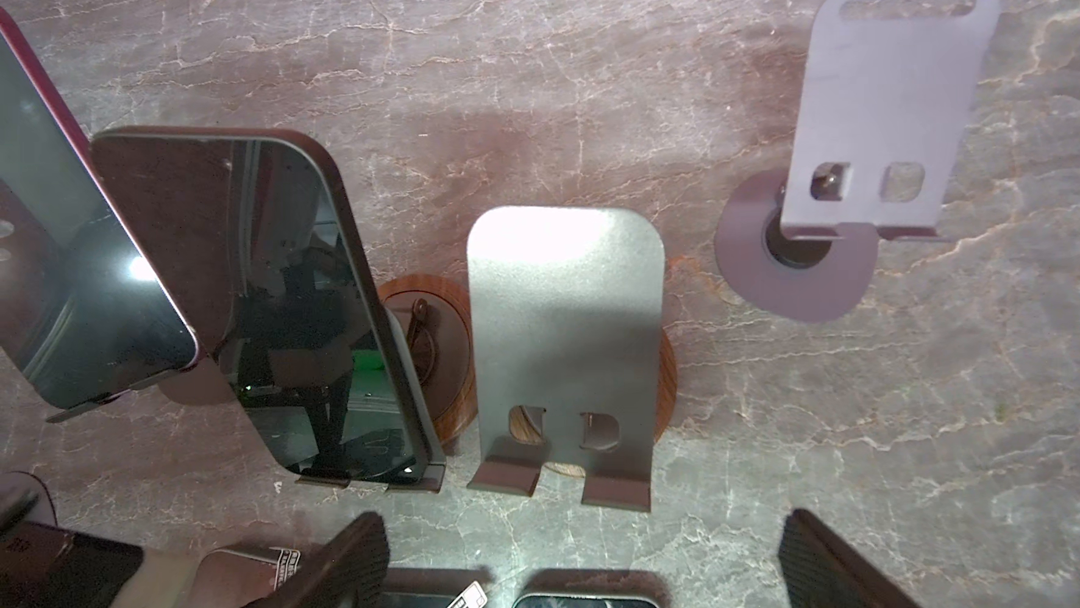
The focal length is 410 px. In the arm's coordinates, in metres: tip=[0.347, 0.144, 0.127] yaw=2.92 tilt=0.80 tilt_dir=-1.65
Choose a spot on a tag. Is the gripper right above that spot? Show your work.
Tag: pixel (465, 607)
Where the gripper would land: (595, 507)
Offset right in the picture ≈ -0.064 m
Offset up in the picture ≈ -0.045 m
Picture right, in the arm's axes = (cos(yaw), sin(yaw)) = (cos(2.92), sin(2.92)) = (-0.976, 0.220)
Picture up, in the arm's axes = (-sin(yaw), cos(yaw)) = (-0.220, -0.976)
Move = offset right × picture right + offset up × picture up = -0.064 × (-0.976, 0.220) + (-0.045) × (-0.220, -0.976) = (0.072, 0.030) m
Goal = tip + move = (0.347, 0.144) + (0.072, 0.030) = (0.419, 0.174) m
Distance to move = √(0.072² + 0.030²) = 0.078 m
Lined up (within 0.02 m)? 0.078 ≥ 0.02, so no
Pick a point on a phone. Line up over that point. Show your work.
Phone: pixel (95, 332)
Where the gripper would land: (595, 507)
Offset right in the picture ≈ -0.214 m
Offset up in the picture ≈ 0.063 m
Picture right, in the arm's axes = (cos(yaw), sin(yaw)) = (cos(2.92), sin(2.92)) = (-0.976, 0.220)
Picture up, in the arm's axes = (-sin(yaw), cos(yaw)) = (-0.220, -0.976)
Move = offset right × picture right + offset up × picture up = -0.214 × (-0.976, 0.220) + 0.063 × (-0.220, -0.976) = (0.195, -0.109) m
Goal = tip + move = (0.347, 0.144) + (0.195, -0.109) = (0.542, 0.035) m
Distance to move = √(0.195² + (-0.109)²) = 0.223 m
Already lined up (within 0.02 m)? 0.223 ≥ 0.02, so no
